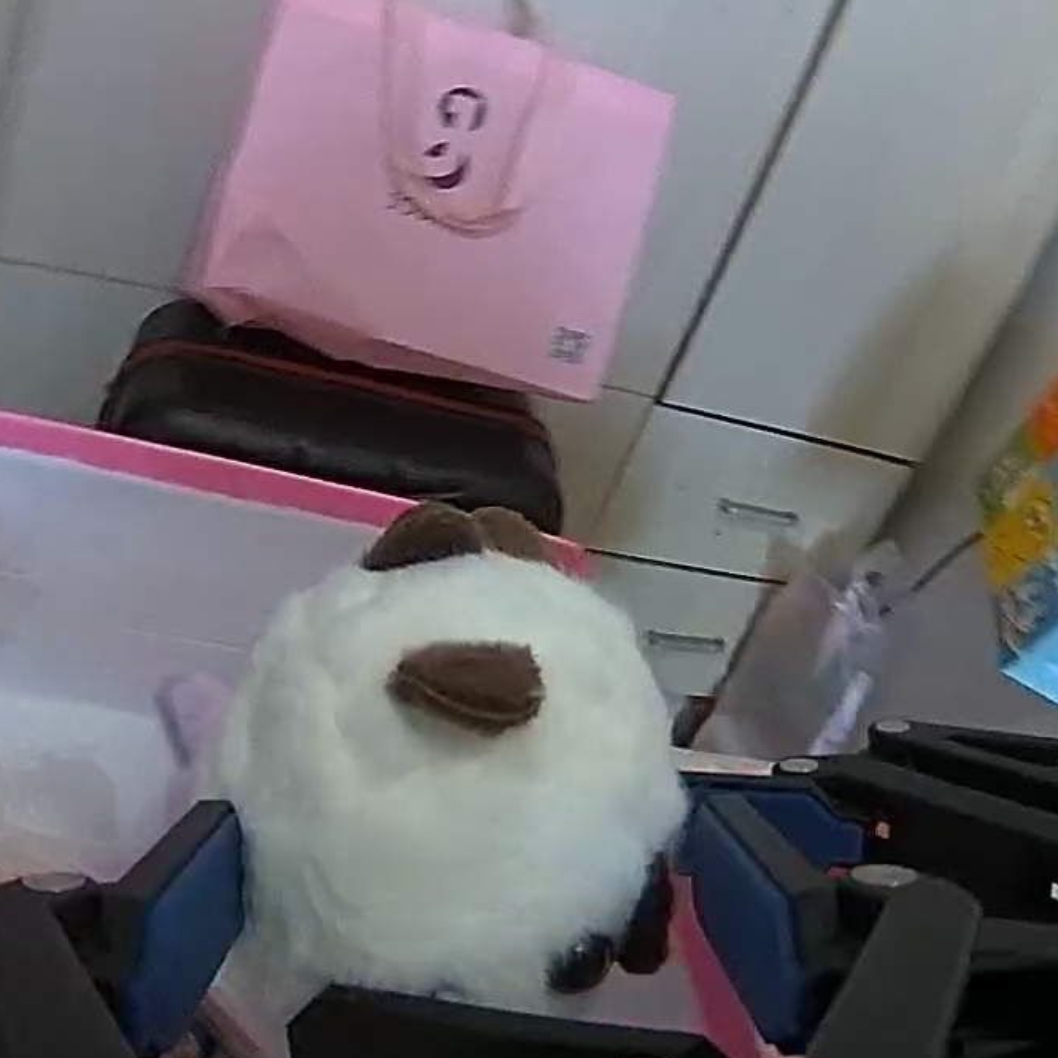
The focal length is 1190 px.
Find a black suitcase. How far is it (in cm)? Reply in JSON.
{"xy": [197, 382], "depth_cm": 84.4}
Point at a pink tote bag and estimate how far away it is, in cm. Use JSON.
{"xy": [436, 194], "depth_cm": 84.5}
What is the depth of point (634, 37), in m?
0.910
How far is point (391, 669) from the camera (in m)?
0.136
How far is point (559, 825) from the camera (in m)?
0.128
